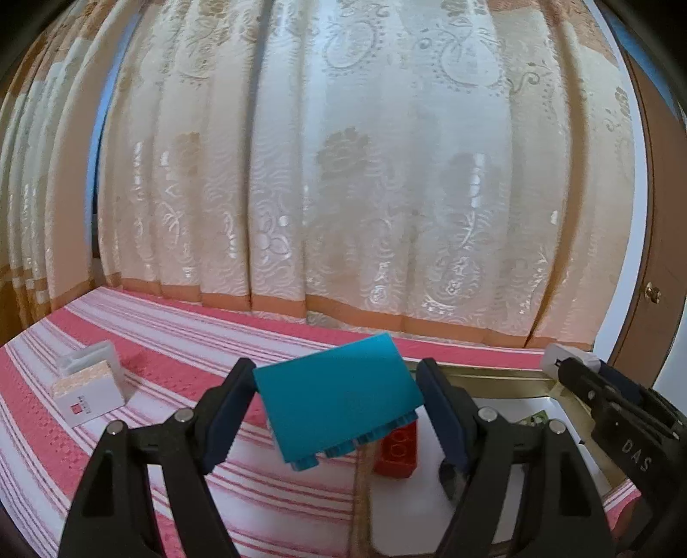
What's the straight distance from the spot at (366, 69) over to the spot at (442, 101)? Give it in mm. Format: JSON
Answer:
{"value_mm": 121}
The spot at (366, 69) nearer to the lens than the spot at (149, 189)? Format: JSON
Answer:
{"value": true}
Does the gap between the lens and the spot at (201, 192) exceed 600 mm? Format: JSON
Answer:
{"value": false}
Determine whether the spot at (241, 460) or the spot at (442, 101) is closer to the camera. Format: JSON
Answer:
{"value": "spot at (241, 460)"}
